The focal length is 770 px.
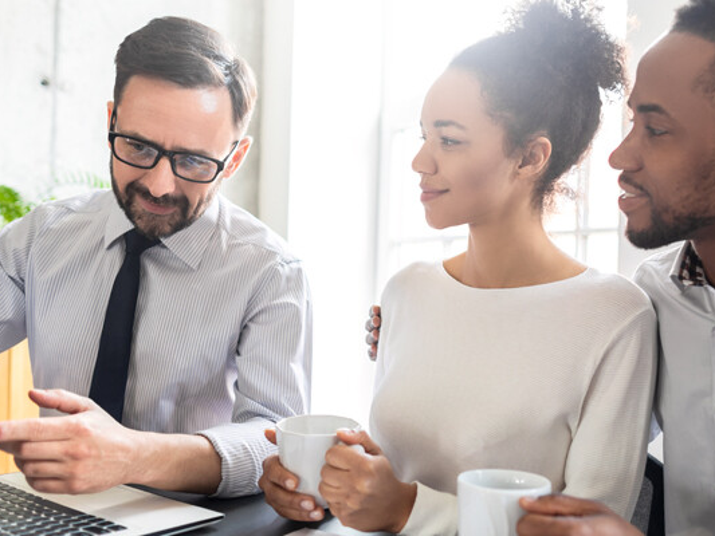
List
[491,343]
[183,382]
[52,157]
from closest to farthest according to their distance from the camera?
[491,343] < [183,382] < [52,157]

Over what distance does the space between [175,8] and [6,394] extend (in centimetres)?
205

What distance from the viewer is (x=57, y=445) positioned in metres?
0.98

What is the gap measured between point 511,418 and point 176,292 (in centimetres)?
72

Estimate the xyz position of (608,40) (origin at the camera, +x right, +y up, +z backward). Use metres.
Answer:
(0.42, 0.38, -1.27)

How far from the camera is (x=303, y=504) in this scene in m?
0.97

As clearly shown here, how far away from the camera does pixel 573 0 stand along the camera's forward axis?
126 cm

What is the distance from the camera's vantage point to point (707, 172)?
103cm

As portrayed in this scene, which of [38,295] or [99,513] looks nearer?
[99,513]

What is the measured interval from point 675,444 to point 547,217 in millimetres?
449

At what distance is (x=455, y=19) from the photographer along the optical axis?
329 cm

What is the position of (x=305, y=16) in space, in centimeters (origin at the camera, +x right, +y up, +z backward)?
(-25, 121, -372)

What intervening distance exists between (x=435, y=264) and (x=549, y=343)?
1.15 feet

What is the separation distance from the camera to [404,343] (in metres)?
1.37

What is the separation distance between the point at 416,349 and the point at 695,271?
47 cm

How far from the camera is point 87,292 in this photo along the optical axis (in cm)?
158

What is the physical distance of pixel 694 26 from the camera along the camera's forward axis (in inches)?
41.8

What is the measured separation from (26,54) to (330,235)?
5.13 feet

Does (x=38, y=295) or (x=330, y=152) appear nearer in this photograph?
(x=38, y=295)

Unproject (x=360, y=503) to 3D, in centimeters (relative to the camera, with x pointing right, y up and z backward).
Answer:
(0, -29, -95)

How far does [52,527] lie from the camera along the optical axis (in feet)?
2.96

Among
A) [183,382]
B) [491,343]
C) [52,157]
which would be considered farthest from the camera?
[52,157]

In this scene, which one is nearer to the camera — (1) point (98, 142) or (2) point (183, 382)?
(2) point (183, 382)
